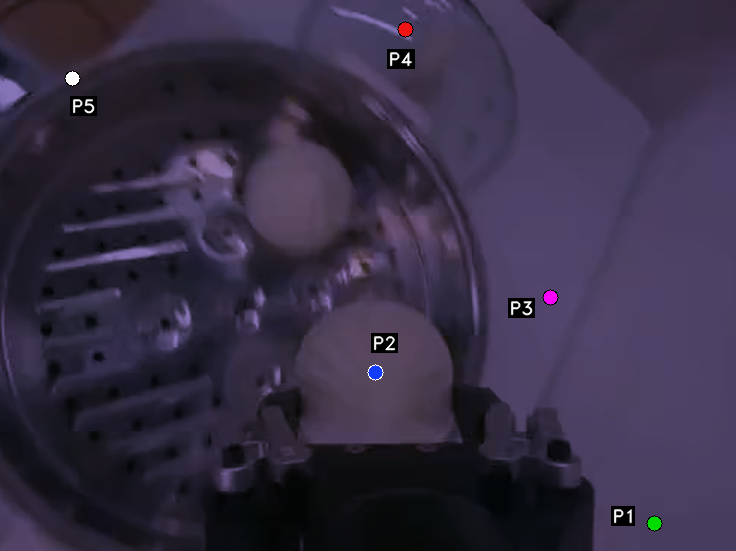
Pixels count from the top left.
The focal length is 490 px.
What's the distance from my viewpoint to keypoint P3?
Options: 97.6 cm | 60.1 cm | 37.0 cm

60.1 cm

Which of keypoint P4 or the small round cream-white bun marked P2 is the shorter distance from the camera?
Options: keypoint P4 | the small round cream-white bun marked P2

the small round cream-white bun marked P2

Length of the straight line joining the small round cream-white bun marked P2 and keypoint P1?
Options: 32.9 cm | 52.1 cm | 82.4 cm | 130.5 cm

32.9 cm

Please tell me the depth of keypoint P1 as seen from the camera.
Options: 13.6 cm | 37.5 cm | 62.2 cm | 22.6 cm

37.5 cm

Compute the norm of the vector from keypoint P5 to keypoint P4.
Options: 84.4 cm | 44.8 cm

44.8 cm

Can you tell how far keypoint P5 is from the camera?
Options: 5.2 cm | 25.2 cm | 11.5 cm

25.2 cm

